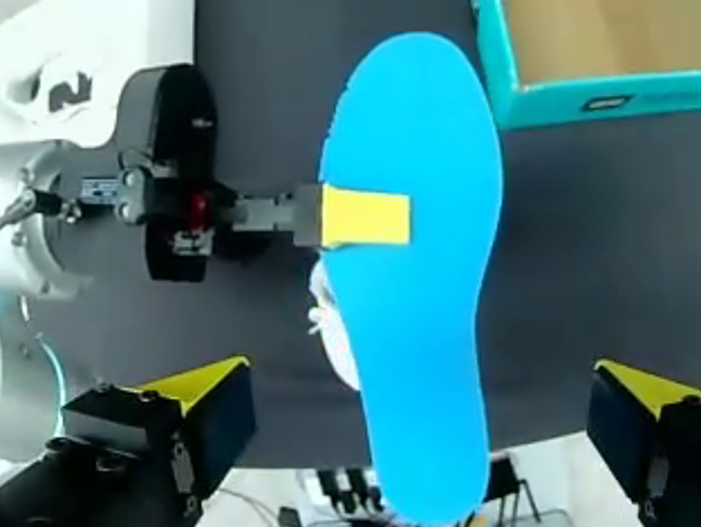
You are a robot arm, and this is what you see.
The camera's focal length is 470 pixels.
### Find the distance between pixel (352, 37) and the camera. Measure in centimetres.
58.8 cm

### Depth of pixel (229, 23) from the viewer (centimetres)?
62.1 cm

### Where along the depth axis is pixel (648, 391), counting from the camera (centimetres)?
8.6 cm

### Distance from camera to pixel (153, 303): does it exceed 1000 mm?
Nope

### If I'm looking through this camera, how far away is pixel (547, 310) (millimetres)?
555 mm

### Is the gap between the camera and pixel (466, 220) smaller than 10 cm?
Nope

